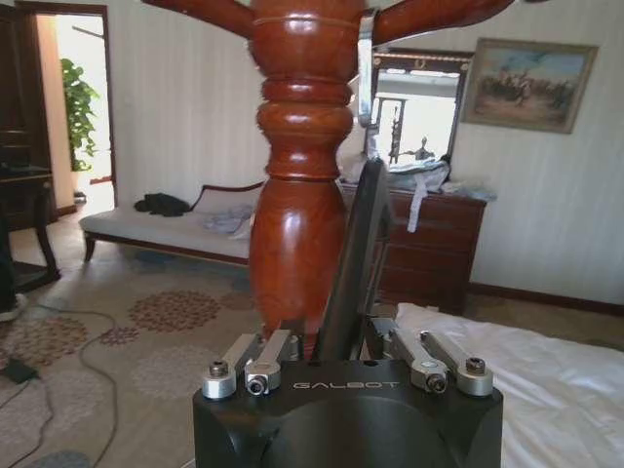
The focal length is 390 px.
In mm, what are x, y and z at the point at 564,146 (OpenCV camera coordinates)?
(1918, -705, 2927)

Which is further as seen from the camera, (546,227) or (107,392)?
(546,227)

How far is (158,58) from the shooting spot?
10.978 feet

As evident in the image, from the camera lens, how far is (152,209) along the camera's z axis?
11.201 feet

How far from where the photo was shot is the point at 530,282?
3219 mm

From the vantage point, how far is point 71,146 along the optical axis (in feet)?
14.788

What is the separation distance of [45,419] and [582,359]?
2079mm

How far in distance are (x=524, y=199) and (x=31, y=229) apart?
448.1cm

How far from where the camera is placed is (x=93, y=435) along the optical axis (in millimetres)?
1542

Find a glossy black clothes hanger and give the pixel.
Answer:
(357, 254)

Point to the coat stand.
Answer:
(297, 195)

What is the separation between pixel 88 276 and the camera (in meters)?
2.901

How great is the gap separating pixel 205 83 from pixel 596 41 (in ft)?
9.863

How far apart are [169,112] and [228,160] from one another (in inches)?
27.12

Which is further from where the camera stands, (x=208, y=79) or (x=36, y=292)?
(x=208, y=79)

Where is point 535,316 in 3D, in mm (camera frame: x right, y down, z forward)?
(1741, 610, 2999)

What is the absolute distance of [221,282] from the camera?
3034 mm

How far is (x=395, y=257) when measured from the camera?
2.912m

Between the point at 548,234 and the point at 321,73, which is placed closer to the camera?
the point at 321,73
